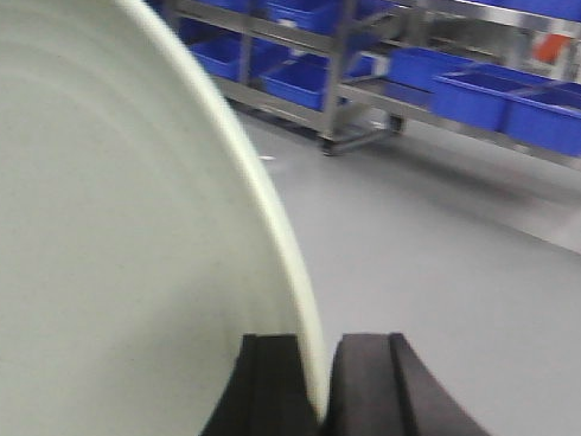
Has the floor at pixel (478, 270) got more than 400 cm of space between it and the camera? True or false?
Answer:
false
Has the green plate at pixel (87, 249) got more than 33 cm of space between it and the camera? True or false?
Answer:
false
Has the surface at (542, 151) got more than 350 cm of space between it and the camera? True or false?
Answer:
false
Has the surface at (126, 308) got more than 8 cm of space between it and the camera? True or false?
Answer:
true
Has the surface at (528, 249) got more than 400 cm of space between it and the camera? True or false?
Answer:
false
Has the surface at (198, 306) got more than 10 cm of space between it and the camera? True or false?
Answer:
true
